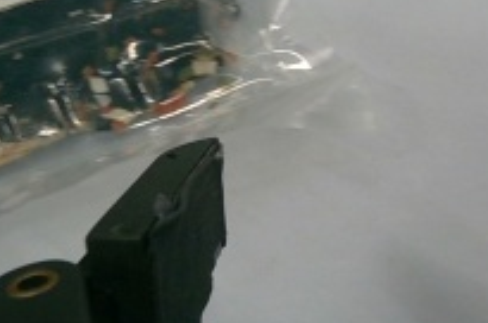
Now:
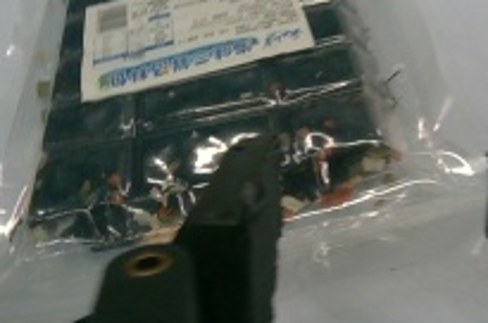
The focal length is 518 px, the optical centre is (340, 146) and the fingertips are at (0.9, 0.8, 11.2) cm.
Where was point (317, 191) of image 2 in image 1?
[148, 100]
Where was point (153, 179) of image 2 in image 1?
out of view
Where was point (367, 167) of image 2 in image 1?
[198, 70]
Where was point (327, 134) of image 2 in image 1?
[154, 40]
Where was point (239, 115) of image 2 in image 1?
[66, 33]
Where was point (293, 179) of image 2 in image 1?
[120, 88]
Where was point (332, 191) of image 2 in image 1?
[163, 99]
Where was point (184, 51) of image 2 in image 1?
out of view
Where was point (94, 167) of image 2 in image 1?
out of view
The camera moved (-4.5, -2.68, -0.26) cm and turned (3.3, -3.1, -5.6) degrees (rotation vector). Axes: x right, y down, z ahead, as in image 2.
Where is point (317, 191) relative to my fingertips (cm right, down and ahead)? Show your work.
In image 1: (148, 100)
Lens distortion: small
With the camera's turn undone = (148, 100) rotated by (-3.3, 3.1, 5.6) degrees = (184, 114)
Disparity in x = 184 - 317 = -133 px
Pixels from centre = 184 - 340 = -156 px
Depth = (focal length * move right - pixels from centre * move ahead) / disparity = (518 * (-4.5) - (-156) * (-0.26)) / (-133) = (-2331 - 40.56) / (-133) = -2371.56 / (-133) = 17.8 cm
Right of the camera = (x - centre x) * depth / focal length = (317 - 340) * 17.8 / 518 = -0.8 cm
Down from the camera = (y - centre y) * depth / focal length = (191 - 146) * 17.8 / 518 = 1.5 cm
Offset = (right, down, depth) - fingertips = (-0.8, 1.5, 17.8) - (0.9, 0.8, 11.2) = (-1.7, 0.7, 6.6) cm
Between the fingers? no
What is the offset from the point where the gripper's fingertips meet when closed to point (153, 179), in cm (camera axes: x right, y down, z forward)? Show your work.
In image 1: out of view, so can't triangulate
Estimated depth ~ 17.7 cm
Right of the camera = (x - centre x) * depth / focal length = (153 - 340) * 17.7 / 518 = -6.4 cm
Down from the camera = (y - centre y) * depth / focal length = (179 - 146) * 17.7 / 518 = 1.1 cm
Offset = (right, down, depth) - fingertips = (-6.4, 1.1, 17.7) - (0.9, 0.8, 11.2) = (-7.3, 0.3, 6.5) cm
Between the fingers? no
